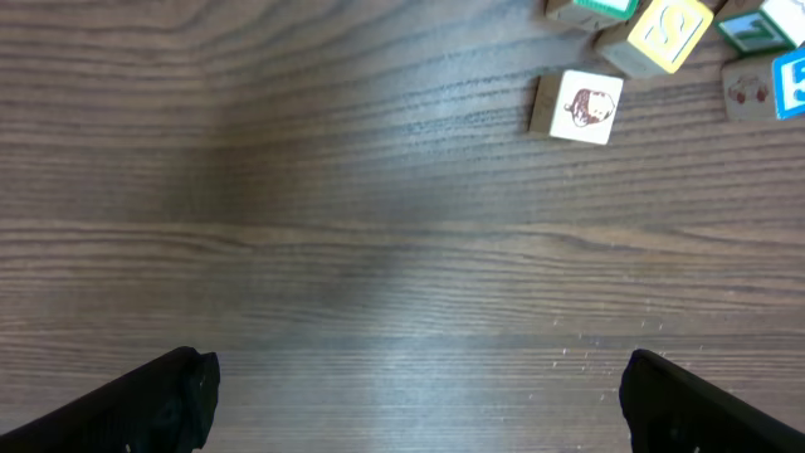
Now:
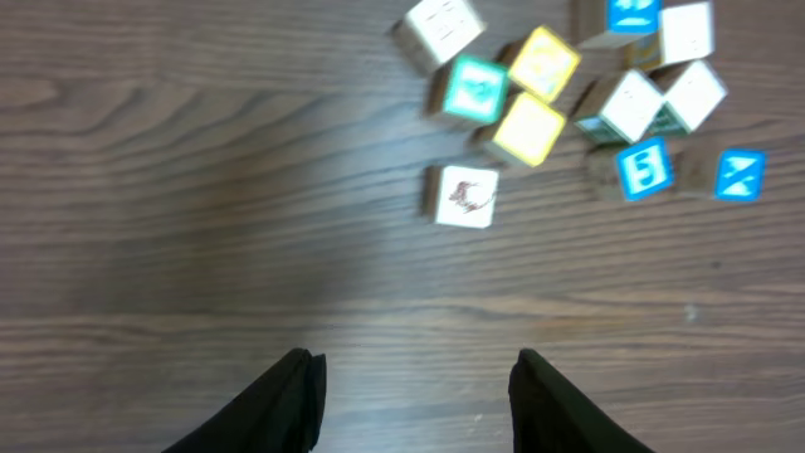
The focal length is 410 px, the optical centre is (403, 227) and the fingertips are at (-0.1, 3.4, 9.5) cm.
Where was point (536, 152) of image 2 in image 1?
[673, 56]
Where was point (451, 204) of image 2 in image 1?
[567, 116]
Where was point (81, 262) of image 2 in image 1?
[177, 169]
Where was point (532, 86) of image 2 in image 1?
out of view
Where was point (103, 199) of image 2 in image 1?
[197, 103]
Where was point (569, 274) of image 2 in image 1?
[682, 206]
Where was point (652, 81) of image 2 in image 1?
out of view
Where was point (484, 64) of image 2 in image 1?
out of view
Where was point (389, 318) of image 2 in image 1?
[482, 243]
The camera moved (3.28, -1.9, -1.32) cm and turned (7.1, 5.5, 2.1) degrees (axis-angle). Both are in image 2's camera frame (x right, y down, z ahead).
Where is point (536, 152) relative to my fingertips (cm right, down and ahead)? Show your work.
In image 1: (673, 56)
Lens distortion: small
With the camera's turn undone = (673, 56) rotated by (-7.1, -5.5, -2.1) degrees = (605, 112)
Shift in x = 605 - 536 = 69 px
Pixels from centre = 605 - 403 = 202 px
Depth = (focal length * move right - pixels from centre * move ahead) / shift = (410 * 3.28 - 202 * (-1.32)) / 69 = (1344.8 - (-266.64)) / 69 = 1611.44 / 69 = 23.4 cm
Right of the camera = (x - centre x) * depth / focal length = (536 - 403) * 23.4 / 410 = 7.6 cm
Down from the camera = (y - centre y) * depth / focal length = (152 - 227) * 23.4 / 410 = -4.3 cm
From the fingertips = (right, down, depth) - fingertips = (7.6, -4.3, 23.4) - (-0.1, 3.4, 9.5) = (7.7, -7.7, 13.9) cm
Is that point where the fingertips would close? no
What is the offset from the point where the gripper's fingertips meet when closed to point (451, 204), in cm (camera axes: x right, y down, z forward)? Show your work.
In image 1: (567, 116)
Lens distortion: small
With the camera's turn undone = (567, 116) rotated by (-7.1, -5.5, -2.1) degrees = (516, 167)
Shift in x = 516 - 451 = 65 px
Pixels from centre = 516 - 403 = 113 px
Depth = (focal length * move right - pixels from centre * move ahead) / shift = (410 * 3.28 - 113 * (-1.32)) / 65 = (1344.8 - (-149.16)) / 65 = 1493.96 / 65 = 23.0 cm
Right of the camera = (x - centre x) * depth / focal length = (451 - 403) * 23.0 / 410 = 2.7 cm
Down from the camera = (y - centre y) * depth / focal length = (204 - 227) * 23.0 / 410 = -1.3 cm
From the fingertips = (right, down, depth) - fingertips = (2.7, -1.3, 23.0) - (-0.1, 3.4, 9.5) = (2.8, -4.7, 13.5) cm
Is that point where the fingertips would close? no
